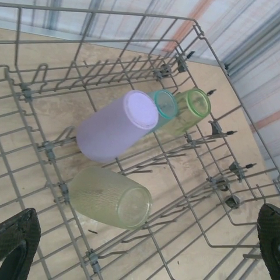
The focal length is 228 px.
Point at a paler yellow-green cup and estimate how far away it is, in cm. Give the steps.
Pixel: (108, 198)
Edges: (100, 221), (118, 173)
Span in the image = √((118 - 100)² + (221 - 173)²) = 51 px
Real span ≈ 6.9 cm
Depth = focal length × real span / span in the image = 228 × 6.9 / 51 = 30.8 cm
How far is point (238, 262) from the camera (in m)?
0.514
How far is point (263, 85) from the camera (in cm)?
77.9
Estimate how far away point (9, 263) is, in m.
0.083
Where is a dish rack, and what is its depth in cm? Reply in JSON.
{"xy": [48, 152], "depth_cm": 38.4}
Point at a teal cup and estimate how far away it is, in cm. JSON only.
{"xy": [166, 104], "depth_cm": 39.2}
